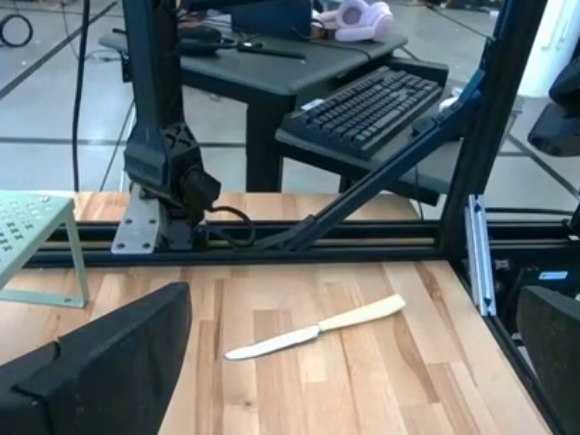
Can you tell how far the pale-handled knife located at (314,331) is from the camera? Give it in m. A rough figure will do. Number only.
0.50
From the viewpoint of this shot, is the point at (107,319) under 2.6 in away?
Nope.
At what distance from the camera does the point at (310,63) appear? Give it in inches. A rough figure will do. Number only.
35
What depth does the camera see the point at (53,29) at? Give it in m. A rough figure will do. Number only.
4.25
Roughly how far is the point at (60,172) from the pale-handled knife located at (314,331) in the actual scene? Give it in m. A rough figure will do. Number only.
2.21
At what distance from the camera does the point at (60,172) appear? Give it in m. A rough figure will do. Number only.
2.35
